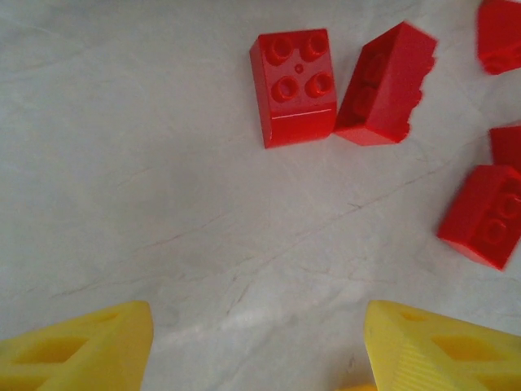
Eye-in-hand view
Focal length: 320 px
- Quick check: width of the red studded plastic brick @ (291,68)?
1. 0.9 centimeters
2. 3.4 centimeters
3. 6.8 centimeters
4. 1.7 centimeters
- 2
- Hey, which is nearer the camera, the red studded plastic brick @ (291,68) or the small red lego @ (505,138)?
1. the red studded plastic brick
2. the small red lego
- 1
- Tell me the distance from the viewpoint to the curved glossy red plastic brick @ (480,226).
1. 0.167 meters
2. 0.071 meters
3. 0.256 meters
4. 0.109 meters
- 1
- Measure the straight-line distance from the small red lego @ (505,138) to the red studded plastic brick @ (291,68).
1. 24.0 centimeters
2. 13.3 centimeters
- 2
